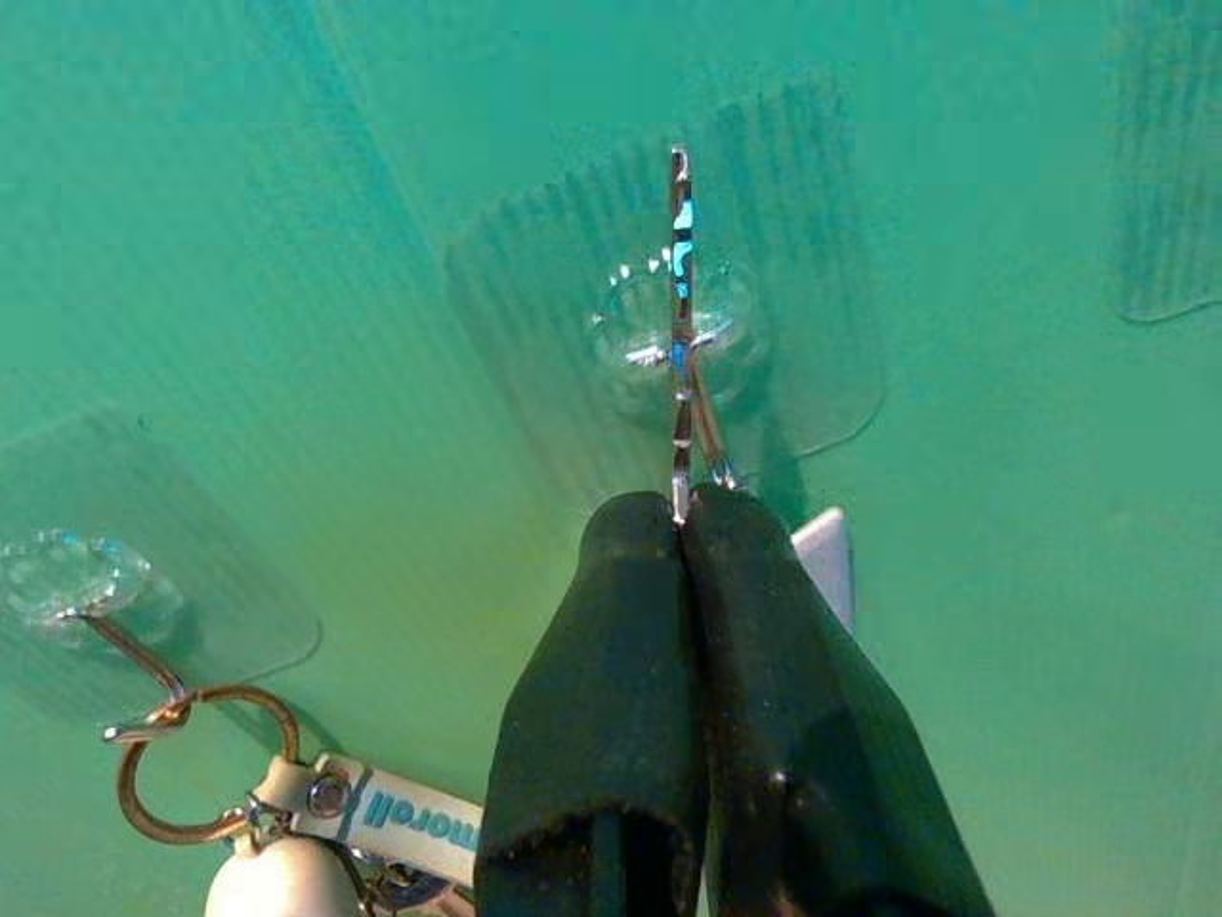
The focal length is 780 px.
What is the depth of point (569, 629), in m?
0.073
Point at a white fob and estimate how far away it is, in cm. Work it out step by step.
Position in the image: (294, 877)
Opposite edges: (216, 875), (348, 875)
Size in the image = 348 − 216 = 132 px
Real size ≈ 2.2 cm
Distance = focal length × real size / size in the image = 780 × 2.2 / 132 = 13.0 cm
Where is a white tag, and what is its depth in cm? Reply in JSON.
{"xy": [409, 822], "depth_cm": 15.0}
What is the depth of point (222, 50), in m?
0.085
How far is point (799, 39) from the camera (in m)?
0.092
